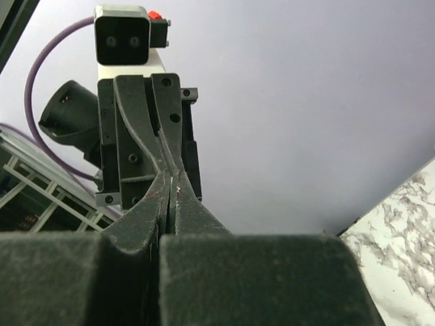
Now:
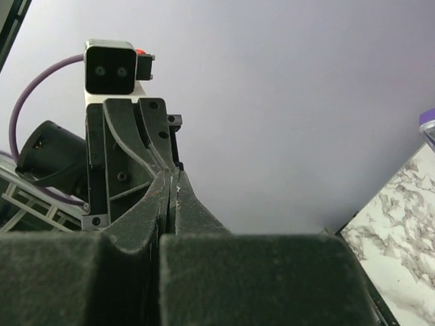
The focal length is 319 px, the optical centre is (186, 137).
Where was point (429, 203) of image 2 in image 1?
[433, 218]
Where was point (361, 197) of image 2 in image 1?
[363, 204]
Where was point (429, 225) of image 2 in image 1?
[431, 240]
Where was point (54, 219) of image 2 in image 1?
[53, 194]
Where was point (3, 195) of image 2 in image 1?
[5, 166]
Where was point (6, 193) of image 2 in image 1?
[8, 164]
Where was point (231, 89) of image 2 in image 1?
[246, 85]
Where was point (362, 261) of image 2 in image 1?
[359, 267]
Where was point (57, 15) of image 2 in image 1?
out of view
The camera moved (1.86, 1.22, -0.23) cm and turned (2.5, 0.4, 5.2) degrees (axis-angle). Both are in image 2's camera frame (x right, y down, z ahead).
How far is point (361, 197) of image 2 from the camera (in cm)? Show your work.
In image 1: (363, 204)
Lens distortion: small
Corrected for the turn = (363, 204) rotated by (-2.5, -0.4, -5.2) degrees = (368, 202)
Shift in x = 368 − 361 = 7 px, too small to triangulate
Depth ≈ 81.6 cm
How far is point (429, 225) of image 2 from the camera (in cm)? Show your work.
In image 1: (431, 240)
Lens distortion: small
Corrected for the turn = (431, 240) rotated by (-2.5, -0.4, -5.2) degrees = (440, 232)
Shift in x = 440 − 429 = 11 px
Pixels from centre = 440 − 186 = 254 px
Depth = (focal length × move right − pixels from centre × move ahead) / shift = (319 × 1.86 − 254 × (-0.23)) / 11 = (593.34 − (-58.42)) / 11 = 651.76 / 11 = 59.3 cm
